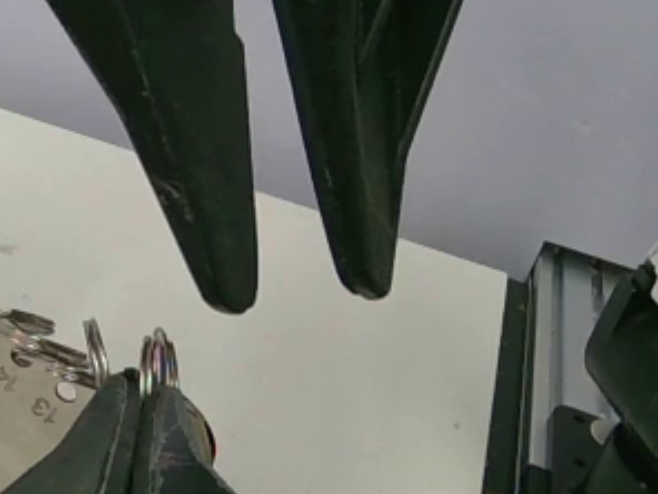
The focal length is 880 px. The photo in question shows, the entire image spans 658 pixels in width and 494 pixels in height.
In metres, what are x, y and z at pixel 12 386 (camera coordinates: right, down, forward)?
(-0.057, 0.025, 0.152)

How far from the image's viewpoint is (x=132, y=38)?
0.454ft

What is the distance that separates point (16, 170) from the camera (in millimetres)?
626

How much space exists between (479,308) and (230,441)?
9.50 inches

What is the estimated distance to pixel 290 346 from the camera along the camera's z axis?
0.533 meters

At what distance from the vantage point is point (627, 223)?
0.699m

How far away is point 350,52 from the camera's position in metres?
0.136

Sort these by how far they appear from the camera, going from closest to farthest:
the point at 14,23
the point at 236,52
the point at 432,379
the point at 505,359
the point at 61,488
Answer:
the point at 61,488
the point at 236,52
the point at 432,379
the point at 505,359
the point at 14,23

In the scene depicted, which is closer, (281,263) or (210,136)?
(210,136)

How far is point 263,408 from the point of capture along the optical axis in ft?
1.570

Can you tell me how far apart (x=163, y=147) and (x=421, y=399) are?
403mm

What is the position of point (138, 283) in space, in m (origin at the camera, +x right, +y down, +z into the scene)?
(-0.120, 0.023, 0.546)

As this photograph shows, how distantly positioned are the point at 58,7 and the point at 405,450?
384mm

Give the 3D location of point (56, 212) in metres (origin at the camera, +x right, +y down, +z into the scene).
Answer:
(-0.189, -0.025, 0.593)

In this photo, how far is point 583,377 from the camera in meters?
0.592

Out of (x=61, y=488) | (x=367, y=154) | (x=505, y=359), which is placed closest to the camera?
(x=61, y=488)

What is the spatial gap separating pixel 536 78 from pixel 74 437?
60.0cm

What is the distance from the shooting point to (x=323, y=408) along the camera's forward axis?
49.3cm

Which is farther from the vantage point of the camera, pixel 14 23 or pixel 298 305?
pixel 14 23

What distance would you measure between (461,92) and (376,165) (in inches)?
21.49

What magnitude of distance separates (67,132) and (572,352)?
0.416 metres

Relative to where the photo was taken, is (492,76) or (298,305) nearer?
(298,305)

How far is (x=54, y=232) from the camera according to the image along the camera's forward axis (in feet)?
1.872
